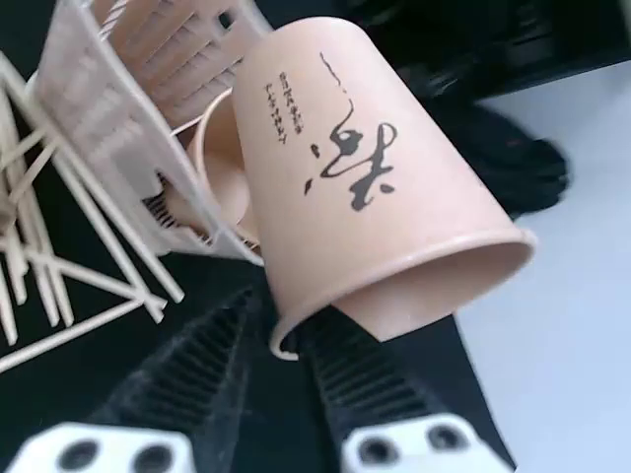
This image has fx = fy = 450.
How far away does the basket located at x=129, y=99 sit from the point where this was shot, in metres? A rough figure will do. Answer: 0.19 metres
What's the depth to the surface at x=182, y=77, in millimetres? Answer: 299 millimetres
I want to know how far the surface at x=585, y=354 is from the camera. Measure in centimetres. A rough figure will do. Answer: 72 centimetres
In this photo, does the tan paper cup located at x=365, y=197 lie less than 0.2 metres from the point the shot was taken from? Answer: Yes
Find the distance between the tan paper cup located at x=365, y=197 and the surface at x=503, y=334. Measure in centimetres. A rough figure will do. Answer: 80 centimetres
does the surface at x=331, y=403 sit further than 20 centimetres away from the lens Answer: No
